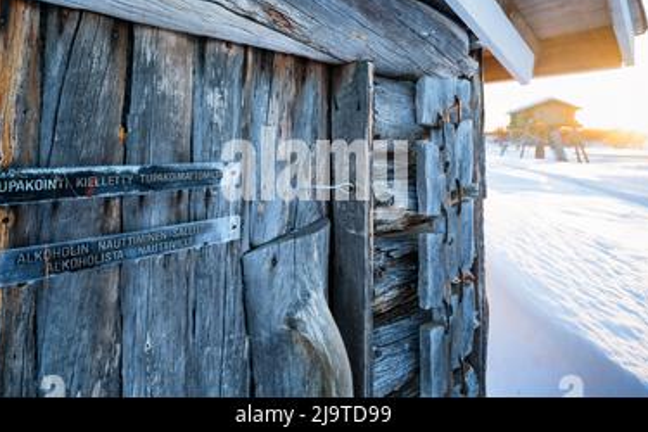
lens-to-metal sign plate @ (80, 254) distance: 90.3 cm
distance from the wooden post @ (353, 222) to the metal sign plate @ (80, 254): 71.8 cm
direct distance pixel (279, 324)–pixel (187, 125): 55.2 cm
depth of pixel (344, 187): 134.4 cm
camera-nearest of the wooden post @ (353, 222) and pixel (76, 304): Pixel (76, 304)
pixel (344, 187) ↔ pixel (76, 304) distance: 75.5 cm
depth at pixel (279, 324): 117.3 cm
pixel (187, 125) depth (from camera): 106.4 cm
